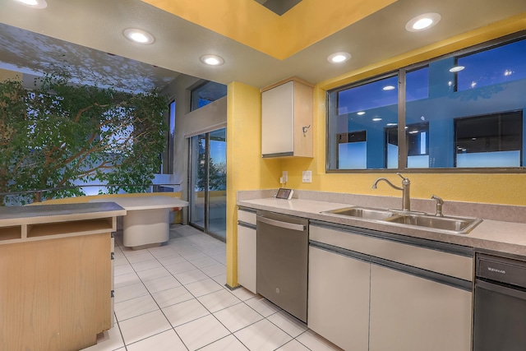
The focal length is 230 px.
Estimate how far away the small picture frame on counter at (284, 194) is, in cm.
265.9
